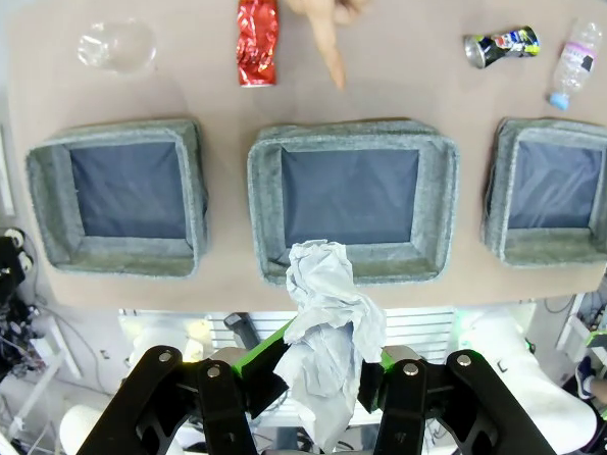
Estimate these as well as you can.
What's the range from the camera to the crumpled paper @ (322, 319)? 0.115 metres.
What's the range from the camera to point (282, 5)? 0.454 metres.
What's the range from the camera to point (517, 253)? 0.555 metres.
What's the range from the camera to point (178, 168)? 0.543 metres.
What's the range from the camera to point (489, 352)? 0.743 metres.
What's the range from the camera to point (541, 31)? 0.448 metres.
